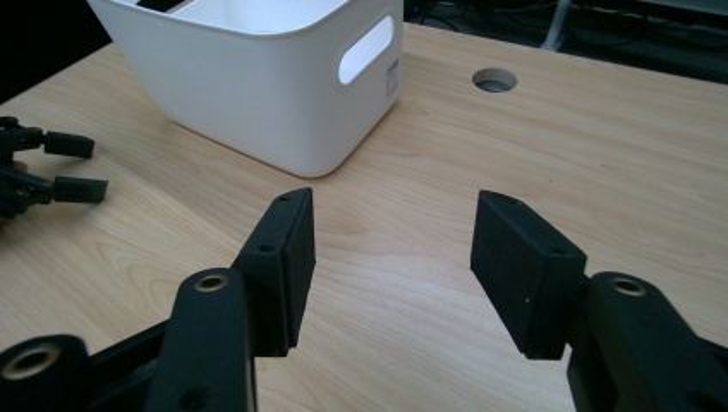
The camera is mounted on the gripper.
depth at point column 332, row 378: 24.4 centimeters
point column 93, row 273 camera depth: 31.0 centimeters
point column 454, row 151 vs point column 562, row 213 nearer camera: Point column 562, row 213
